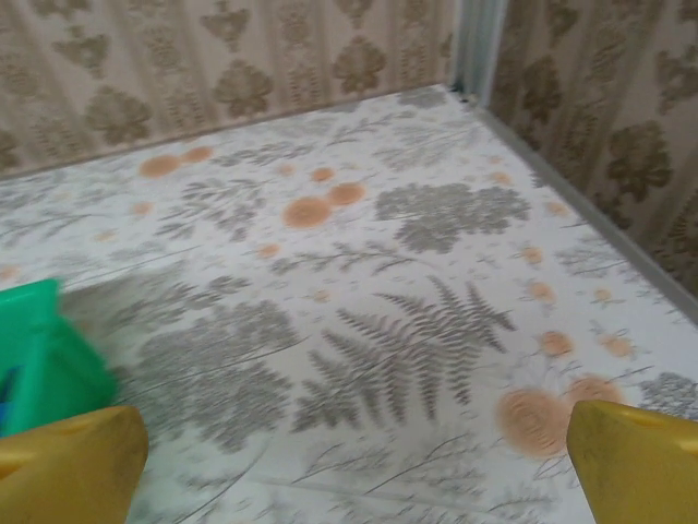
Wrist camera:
Relative to my fingertips, how far to the side is the green bin @ x=44, y=349?
I'd say 149 mm left.

Could you estimate how far the green bin @ x=44, y=349 is from the camera?
That's 203 mm.

